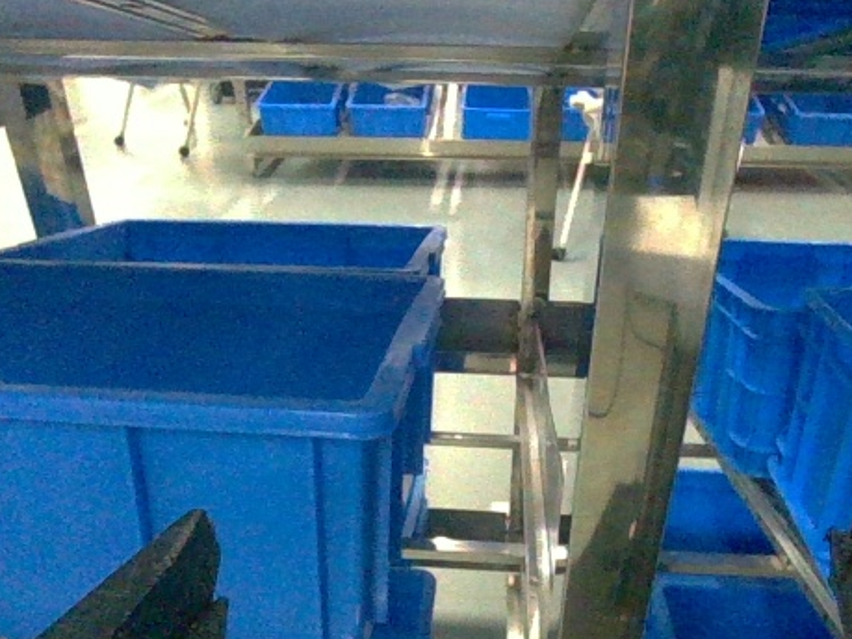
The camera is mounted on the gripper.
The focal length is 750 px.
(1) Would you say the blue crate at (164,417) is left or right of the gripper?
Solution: left
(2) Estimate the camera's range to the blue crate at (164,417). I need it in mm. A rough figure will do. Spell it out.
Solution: three hundred seventy-eight millimetres
